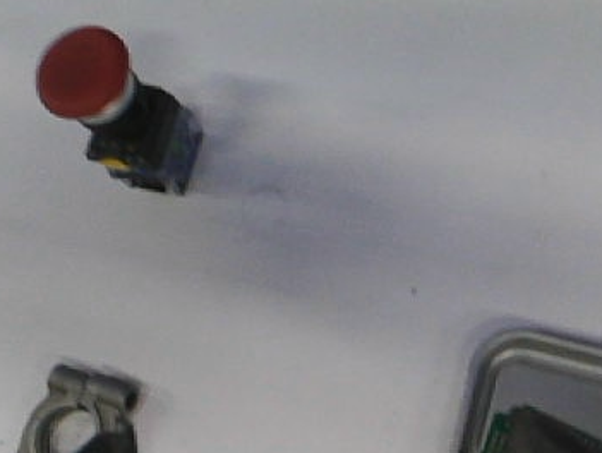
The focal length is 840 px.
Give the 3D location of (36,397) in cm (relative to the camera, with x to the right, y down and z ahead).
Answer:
(-11.2, 7.3, 35.9)

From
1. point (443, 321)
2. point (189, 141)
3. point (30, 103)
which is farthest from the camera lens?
point (30, 103)

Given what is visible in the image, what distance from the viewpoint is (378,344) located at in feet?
1.072

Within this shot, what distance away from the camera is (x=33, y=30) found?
1.443ft

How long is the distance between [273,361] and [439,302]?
0.230 ft

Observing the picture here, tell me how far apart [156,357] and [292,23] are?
165 mm

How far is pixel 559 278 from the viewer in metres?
0.317

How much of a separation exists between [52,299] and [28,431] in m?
0.061

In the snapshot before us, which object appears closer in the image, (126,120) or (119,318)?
(126,120)

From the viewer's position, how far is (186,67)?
0.403 metres

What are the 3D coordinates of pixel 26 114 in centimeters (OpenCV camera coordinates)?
(-13.5, -5.5, 42.0)

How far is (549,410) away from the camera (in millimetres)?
298

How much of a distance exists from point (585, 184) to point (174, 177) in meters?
0.170

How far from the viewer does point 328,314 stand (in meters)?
0.337

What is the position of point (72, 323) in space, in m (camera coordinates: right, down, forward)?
(-0.099, 0.042, 0.368)

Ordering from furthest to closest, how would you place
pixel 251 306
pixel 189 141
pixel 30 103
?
pixel 30 103, pixel 189 141, pixel 251 306

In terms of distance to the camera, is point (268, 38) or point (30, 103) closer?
point (268, 38)

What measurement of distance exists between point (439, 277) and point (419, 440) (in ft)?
0.208

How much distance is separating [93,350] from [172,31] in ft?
0.520

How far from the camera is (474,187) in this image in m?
0.340

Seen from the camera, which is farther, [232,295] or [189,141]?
[189,141]

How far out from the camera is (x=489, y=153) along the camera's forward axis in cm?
34.3

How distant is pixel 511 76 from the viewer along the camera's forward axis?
1.159ft
